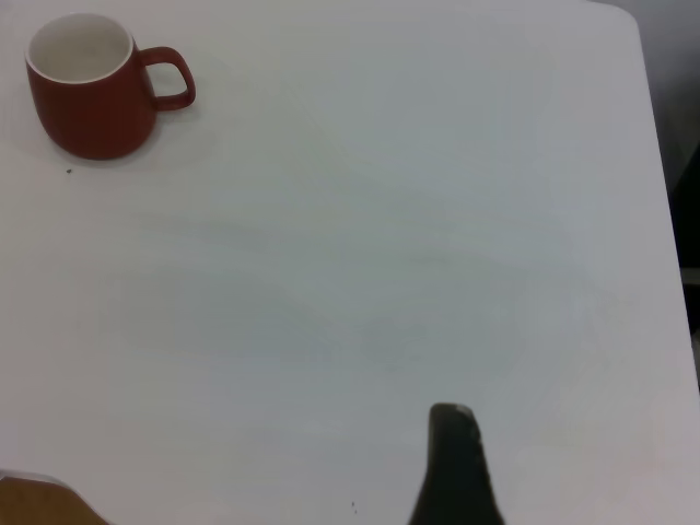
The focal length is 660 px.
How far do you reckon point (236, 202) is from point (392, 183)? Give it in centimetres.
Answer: 13.5
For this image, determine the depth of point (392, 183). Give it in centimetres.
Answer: 58.0
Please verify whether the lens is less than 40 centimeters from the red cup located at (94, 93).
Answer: No
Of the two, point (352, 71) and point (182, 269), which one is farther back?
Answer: point (352, 71)
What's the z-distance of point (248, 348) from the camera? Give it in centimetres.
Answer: 49.3
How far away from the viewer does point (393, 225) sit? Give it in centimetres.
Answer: 55.7
